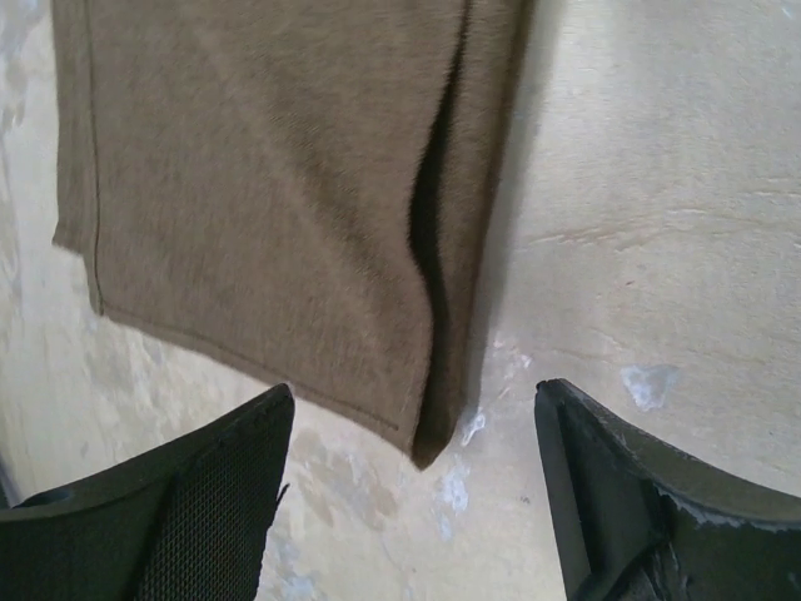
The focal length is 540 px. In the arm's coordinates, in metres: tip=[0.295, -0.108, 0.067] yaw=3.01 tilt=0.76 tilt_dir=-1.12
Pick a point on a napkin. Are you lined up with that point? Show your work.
Napkin: pixel (263, 188)
Where the gripper would land if it went straight down: (499, 346)
Gap right in the image ≈ -0.107 m
Gap up in the image ≈ 0.055 m
Image right, in the arm's axes = (cos(yaw), sin(yaw)) = (cos(3.01), sin(3.01)) = (-0.991, 0.131)
Image up, in the arm's axes = (-sin(yaw), cos(yaw)) = (-0.131, -0.991)
Move = gap right × image right + gap up × image up = -0.107 × (-0.991, 0.131) + 0.055 × (-0.131, -0.991) = (0.099, -0.069) m
New position = tip + move = (0.295, -0.108) + (0.099, -0.069) = (0.394, -0.177) m
Length of the move = √(0.099² + (-0.069)²) = 0.121 m
Lined up (within 0.02 m)? 0.121 ≥ 0.02, so no
